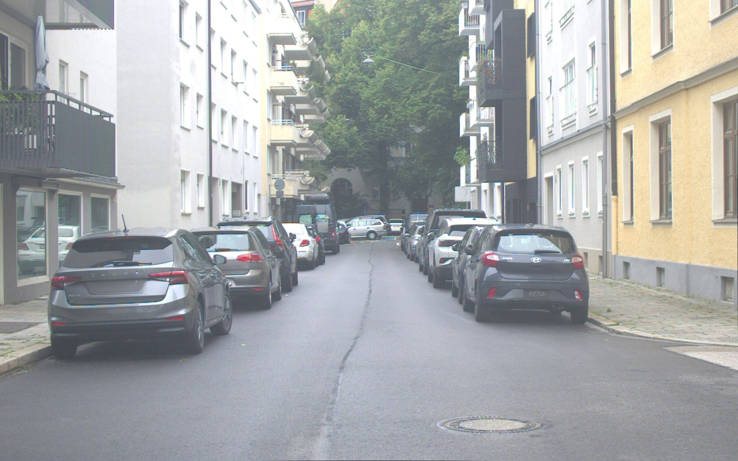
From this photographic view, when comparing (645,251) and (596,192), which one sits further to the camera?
(596,192)

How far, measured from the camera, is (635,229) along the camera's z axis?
29663 mm

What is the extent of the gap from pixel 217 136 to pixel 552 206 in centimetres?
1280

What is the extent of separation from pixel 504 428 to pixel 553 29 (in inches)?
1389

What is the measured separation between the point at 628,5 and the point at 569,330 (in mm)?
13404

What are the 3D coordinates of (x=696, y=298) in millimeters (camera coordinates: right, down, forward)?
(5861, 1291, 23421)

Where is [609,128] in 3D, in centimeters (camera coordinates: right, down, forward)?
(599, -240, 3254)

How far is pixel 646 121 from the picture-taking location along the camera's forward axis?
1117 inches

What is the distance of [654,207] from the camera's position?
90.0 feet

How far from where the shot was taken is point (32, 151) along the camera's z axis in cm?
1993

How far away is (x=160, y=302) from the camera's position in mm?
14578

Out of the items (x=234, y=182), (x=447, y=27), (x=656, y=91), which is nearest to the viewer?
(x=656, y=91)

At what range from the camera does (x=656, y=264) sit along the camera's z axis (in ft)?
89.1

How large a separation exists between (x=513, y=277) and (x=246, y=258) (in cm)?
508

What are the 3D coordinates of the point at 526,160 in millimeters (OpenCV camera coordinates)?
(5750, -2324, 47355)

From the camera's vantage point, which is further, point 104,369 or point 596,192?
point 596,192

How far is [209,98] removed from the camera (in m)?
46.0

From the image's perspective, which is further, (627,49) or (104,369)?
(627,49)

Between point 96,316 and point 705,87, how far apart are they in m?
12.8

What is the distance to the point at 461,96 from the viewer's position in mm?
78066

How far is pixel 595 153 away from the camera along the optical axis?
35.0 metres

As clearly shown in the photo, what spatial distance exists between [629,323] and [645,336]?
86.8 inches

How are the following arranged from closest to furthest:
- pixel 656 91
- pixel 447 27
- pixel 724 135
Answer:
pixel 724 135, pixel 656 91, pixel 447 27
